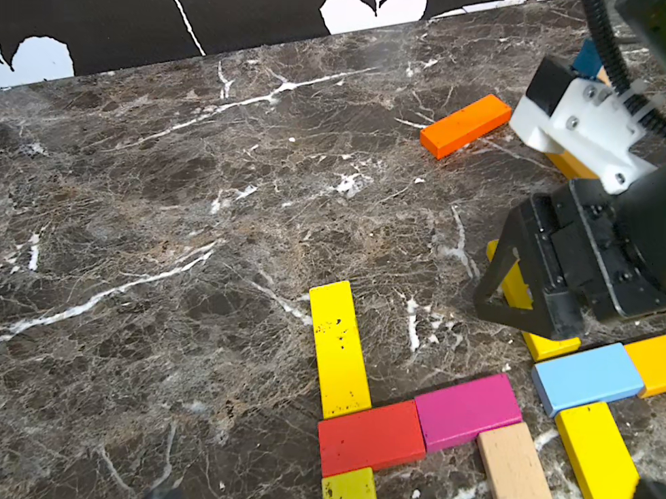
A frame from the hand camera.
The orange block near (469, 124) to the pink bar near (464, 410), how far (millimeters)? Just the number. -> 256
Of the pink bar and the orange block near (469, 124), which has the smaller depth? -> pink bar
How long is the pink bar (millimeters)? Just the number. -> 59
